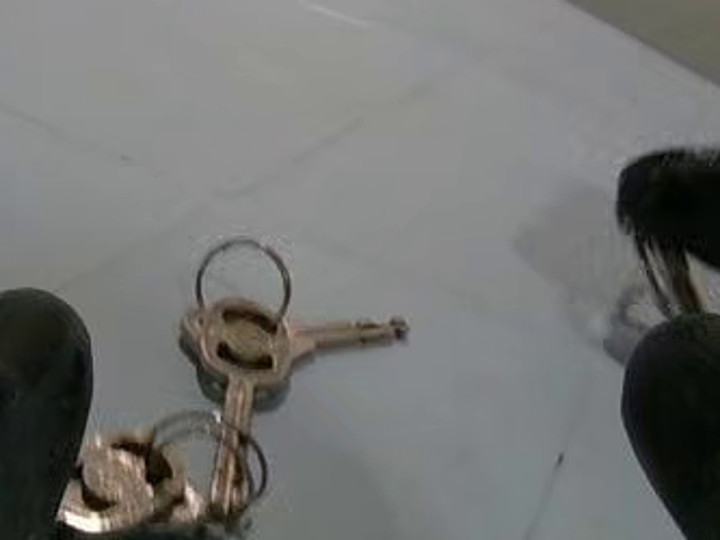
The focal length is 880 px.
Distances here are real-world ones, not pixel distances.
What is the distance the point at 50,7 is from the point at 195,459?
24.6 cm

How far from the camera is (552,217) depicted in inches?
12.45

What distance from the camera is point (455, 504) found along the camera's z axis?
0.18m

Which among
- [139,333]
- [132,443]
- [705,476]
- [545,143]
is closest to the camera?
[705,476]

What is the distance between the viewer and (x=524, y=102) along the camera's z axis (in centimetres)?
42.4

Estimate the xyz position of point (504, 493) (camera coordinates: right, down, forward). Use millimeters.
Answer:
(30, 47, 188)

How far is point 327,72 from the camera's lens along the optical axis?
1.241ft

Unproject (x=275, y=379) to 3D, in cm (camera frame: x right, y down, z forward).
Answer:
(-1.8, 2.3, 18.8)

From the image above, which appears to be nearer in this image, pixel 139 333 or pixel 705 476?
pixel 705 476

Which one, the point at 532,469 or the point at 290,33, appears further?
the point at 290,33

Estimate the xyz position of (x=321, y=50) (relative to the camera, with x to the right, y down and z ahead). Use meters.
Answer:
(-0.018, -0.101, 0.402)

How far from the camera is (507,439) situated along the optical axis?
203mm

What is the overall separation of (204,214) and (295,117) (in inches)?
3.61

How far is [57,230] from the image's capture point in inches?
8.53

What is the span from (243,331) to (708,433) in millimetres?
123

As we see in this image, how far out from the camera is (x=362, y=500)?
0.17 m

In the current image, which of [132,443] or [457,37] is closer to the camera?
[132,443]

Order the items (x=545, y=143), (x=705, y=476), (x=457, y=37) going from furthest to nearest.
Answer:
(x=457, y=37) > (x=545, y=143) > (x=705, y=476)

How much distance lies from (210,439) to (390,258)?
0.322 feet

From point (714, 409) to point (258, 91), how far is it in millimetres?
269

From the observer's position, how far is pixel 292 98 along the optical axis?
0.34 meters

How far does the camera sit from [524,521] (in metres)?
0.18
